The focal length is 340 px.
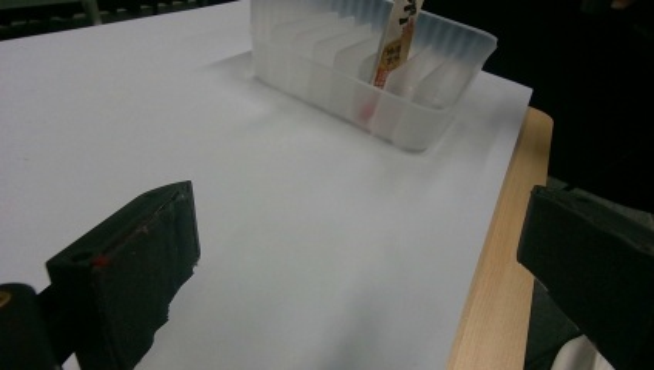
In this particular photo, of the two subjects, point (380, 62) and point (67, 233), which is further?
point (380, 62)

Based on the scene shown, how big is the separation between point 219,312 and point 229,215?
70mm

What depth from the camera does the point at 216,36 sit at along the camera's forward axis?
45.3 centimetres

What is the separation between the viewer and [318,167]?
0.929 feet

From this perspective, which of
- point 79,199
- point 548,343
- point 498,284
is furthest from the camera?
point 548,343

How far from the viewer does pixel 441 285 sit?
21.5 centimetres

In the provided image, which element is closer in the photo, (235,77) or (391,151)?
(391,151)

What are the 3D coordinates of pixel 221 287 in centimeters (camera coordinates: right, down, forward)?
(-6.0, 5.8, 18.8)

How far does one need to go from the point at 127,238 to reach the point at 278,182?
198 mm

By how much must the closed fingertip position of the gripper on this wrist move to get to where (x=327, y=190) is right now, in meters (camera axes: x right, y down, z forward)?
(-0.009, -0.004, 0.150)

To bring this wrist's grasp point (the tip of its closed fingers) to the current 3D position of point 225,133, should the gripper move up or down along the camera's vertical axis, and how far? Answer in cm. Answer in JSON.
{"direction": "up", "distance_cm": 5.3}

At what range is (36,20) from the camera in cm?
169.9

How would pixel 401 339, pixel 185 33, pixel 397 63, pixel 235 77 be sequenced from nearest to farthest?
pixel 401 339
pixel 397 63
pixel 235 77
pixel 185 33

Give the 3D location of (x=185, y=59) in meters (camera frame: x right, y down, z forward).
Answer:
(-0.165, -0.147, 0.388)

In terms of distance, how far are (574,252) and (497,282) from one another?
0.20 m

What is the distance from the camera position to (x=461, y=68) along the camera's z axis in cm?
37.6

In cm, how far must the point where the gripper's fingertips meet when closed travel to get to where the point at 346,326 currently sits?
10.0

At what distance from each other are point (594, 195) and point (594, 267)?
145.3 cm

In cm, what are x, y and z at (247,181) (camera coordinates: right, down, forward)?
(-6.1, -0.3, 25.6)

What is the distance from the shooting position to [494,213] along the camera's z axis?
295 millimetres

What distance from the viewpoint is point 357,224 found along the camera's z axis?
242 millimetres

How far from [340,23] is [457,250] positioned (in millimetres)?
321

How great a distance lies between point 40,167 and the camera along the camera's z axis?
0.754 ft

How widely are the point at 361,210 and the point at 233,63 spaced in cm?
25.9

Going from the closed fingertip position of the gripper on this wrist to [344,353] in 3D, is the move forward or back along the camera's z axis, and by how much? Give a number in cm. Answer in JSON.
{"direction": "forward", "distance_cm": 6.0}

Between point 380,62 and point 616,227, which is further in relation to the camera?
point 380,62

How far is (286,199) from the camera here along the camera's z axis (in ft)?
0.81
